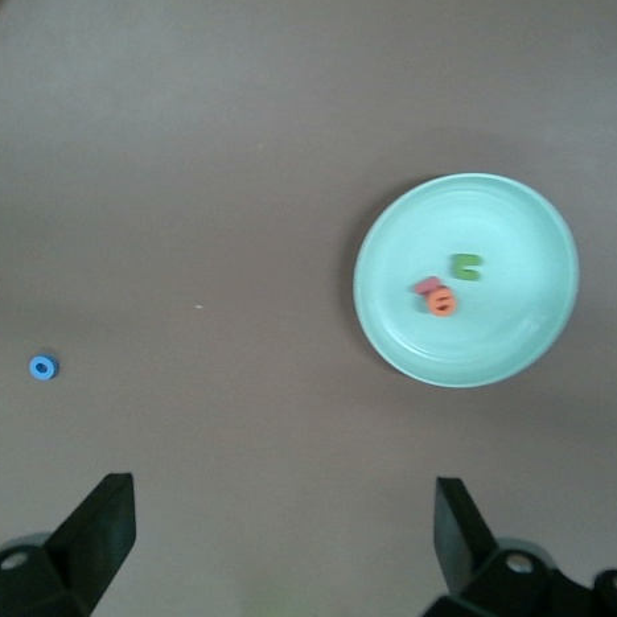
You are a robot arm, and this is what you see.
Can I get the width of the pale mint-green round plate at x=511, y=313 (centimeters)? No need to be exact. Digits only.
20

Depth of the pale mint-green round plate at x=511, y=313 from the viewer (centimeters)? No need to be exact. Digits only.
49

